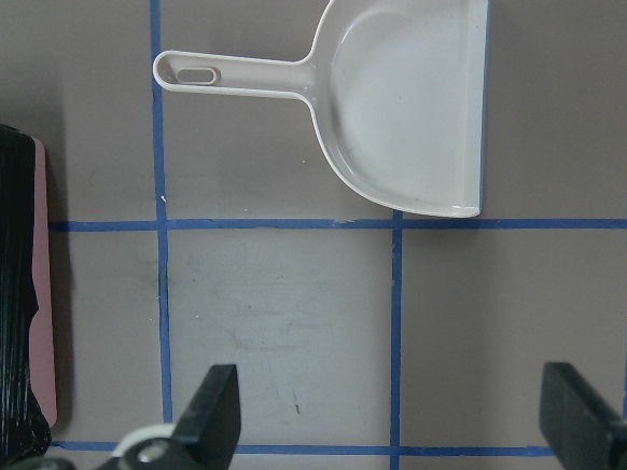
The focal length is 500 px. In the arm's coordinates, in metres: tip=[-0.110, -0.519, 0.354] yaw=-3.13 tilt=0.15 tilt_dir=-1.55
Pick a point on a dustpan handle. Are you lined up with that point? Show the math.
Dustpan handle: at (195, 72)
Where the gripper would land: (374, 274)
Gap right in the picture ~ -0.152 m
Gap up in the picture ~ 0.183 m
Picture right, in the arm's axes = (cos(yaw), sin(yaw)) = (cos(-3.13), sin(-3.13)) = (-1.000, -0.012)
Picture up, in the arm's axes = (-sin(yaw), cos(yaw)) = (0.012, -1.000)
Move = gap right * picture right + gap up * picture up = -0.152 * (-1.000, -0.012) + 0.183 * (0.012, -1.000) = (0.154, -0.181) m
Goal = tip + move = (-0.110, -0.519) + (0.154, -0.181) = (0.044, -0.700) m
Length of the move = sqrt(0.154**2 + (-0.181)**2) = 0.238 m
Lined up (within 0.02 m)? 0.238 >= 0.02, so no
